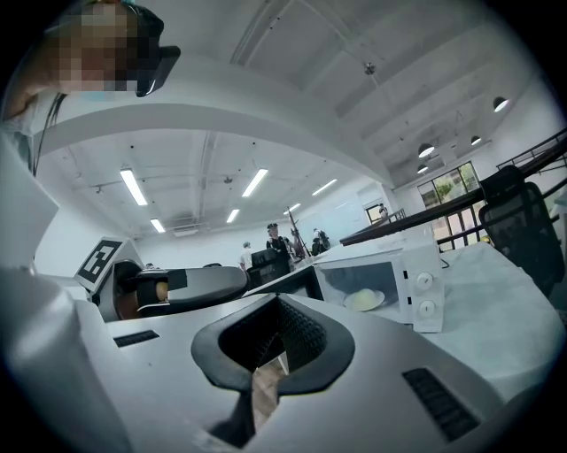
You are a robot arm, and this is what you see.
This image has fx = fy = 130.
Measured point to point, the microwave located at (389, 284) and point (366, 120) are 3.92 metres apart.
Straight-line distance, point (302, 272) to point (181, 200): 4.56 metres.
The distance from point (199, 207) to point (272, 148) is 3.20 metres.
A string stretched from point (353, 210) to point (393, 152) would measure 2.50 metres.
